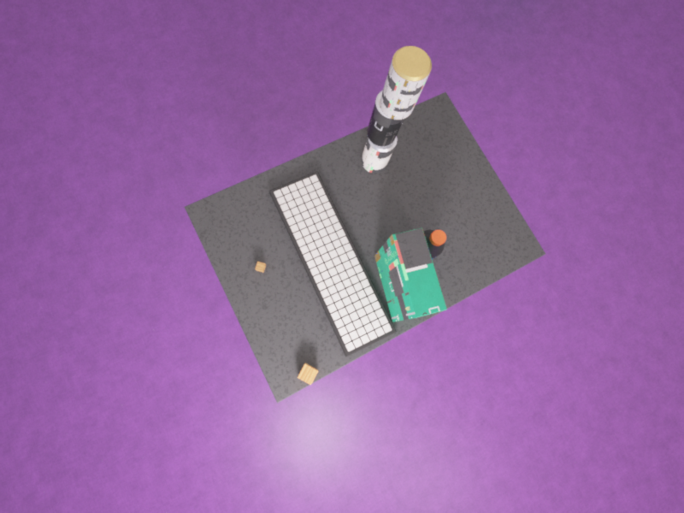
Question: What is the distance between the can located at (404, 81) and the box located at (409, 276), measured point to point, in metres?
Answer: 0.340

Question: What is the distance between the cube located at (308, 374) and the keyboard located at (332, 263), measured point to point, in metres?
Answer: 0.253

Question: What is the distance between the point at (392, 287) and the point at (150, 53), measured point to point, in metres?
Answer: 1.740

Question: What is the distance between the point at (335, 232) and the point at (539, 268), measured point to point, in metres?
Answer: 1.244

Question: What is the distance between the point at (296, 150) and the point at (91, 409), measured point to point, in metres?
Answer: 1.345

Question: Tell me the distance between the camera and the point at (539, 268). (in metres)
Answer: 1.761

